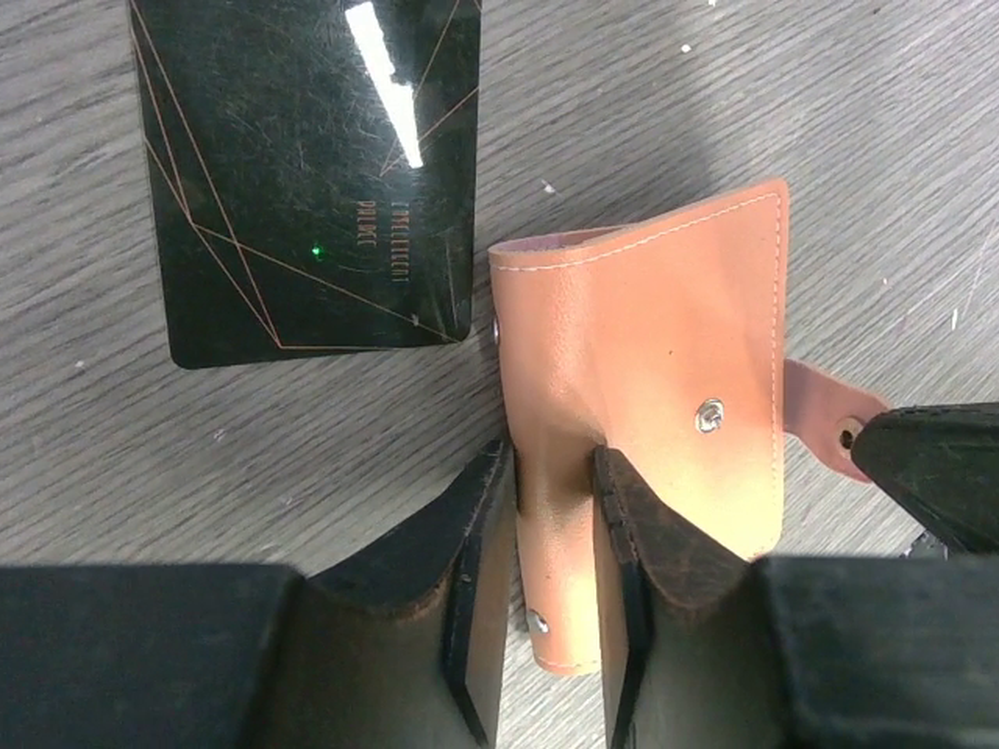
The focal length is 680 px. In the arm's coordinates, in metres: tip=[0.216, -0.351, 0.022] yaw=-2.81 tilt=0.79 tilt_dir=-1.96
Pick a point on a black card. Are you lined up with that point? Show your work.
Black card: at (311, 94)
Where the gripper would land, going straight down: (547, 458)
Error right in the image ≈ -0.041 m
Error up in the image ≈ 0.073 m
Image right, in the arm's axes = (cos(yaw), sin(yaw)) = (cos(-2.81), sin(-2.81)) = (-0.946, -0.326)
Image up, in the arm's axes = (-sin(yaw), cos(yaw)) = (0.326, -0.946)
Move = error right × image right + error up × image up = -0.041 × (-0.946, -0.326) + 0.073 × (0.326, -0.946) = (0.063, -0.056) m
New position = tip + move = (0.216, -0.351) + (0.063, -0.056) = (0.279, -0.407) m
Length of the move = √(0.063² + (-0.056)²) = 0.084 m
Lined up (within 0.02 m)? 0.084 ≥ 0.02, so no
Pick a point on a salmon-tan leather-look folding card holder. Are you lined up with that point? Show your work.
Salmon-tan leather-look folding card holder: at (651, 373)
Where the gripper would land, going straight down: (547, 458)
Error right in the image ≈ 0.020 m
Error up in the image ≈ 0.019 m
Image right, in the arm's axes = (cos(yaw), sin(yaw)) = (cos(-2.81), sin(-2.81)) = (-0.946, -0.326)
Image up, in the arm's axes = (-sin(yaw), cos(yaw)) = (0.326, -0.946)
Move = error right × image right + error up × image up = 0.020 × (-0.946, -0.326) + 0.019 × (0.326, -0.946) = (-0.013, -0.024) m
New position = tip + move = (0.216, -0.351) + (-0.013, -0.024) = (0.203, -0.375) m
Length of the move = √((-0.013)² + (-0.024)²) = 0.027 m
Lined up (within 0.02 m)? 0.027 ≥ 0.02, so no
